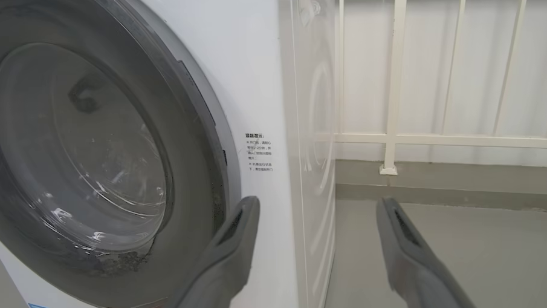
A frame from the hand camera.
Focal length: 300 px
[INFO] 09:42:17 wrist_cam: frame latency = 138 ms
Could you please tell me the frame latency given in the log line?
138 ms

Compute the depth of the point at pixel (74, 140) in camera coordinates. Report lengths in cm. A rough figure will do. Leave out the unit.
48

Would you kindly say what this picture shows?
It shows a white front-loading washing machine with a round door, seen from behind two gripper fingers, with a white railing in the background.

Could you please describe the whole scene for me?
A white front-loading washing machine with a dark-rimmed round glass door fills the left side of the view. To its right are a grey floor and a white railing in front of a pale surface. Two dark gripper fingers reach in from the bottom edge.

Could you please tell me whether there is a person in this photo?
No, there is no person in view.

